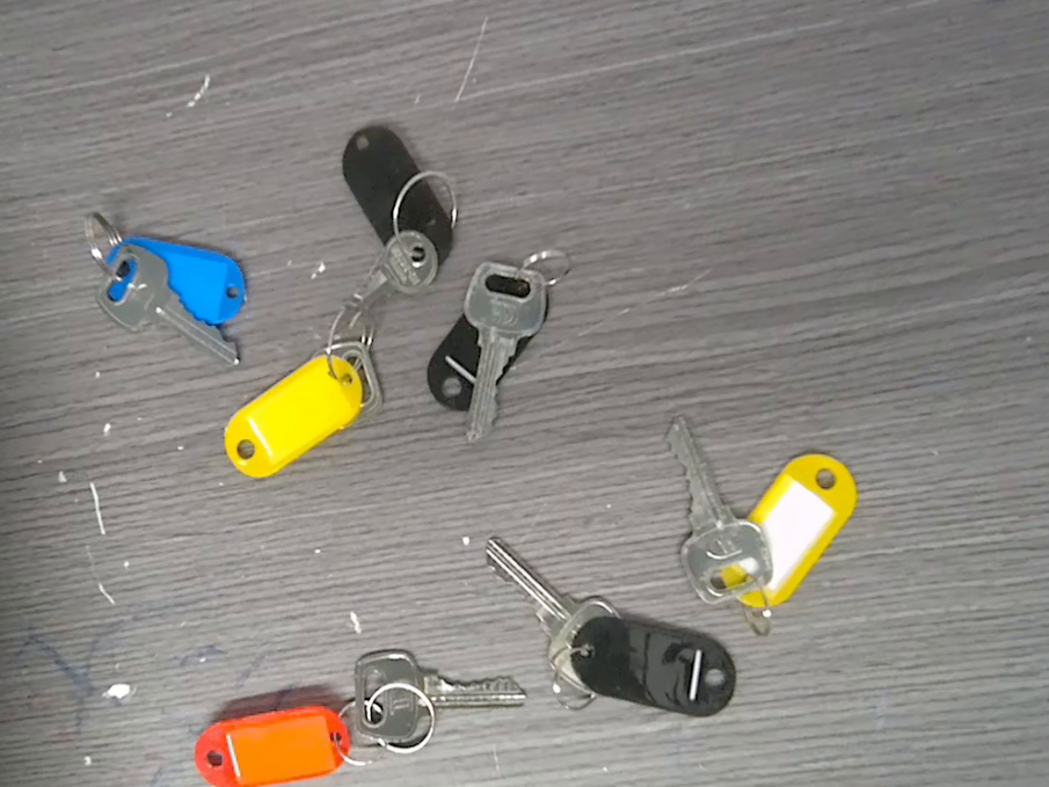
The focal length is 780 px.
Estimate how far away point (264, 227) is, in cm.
26.5
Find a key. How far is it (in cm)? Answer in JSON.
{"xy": [726, 551], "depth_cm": 23.7}
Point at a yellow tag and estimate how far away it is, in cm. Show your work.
Pixel: (317, 400)
Edges: (229, 459), (362, 370)
Size in the image = √((362 - 229)² + (459 - 370)²) = 160 px
True size ≈ 5.2 cm
Depth = focal length · true size / size in the image = 780 · 5.2 / 160 = 25.4 cm
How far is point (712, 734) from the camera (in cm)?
23.7
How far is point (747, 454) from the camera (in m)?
0.242
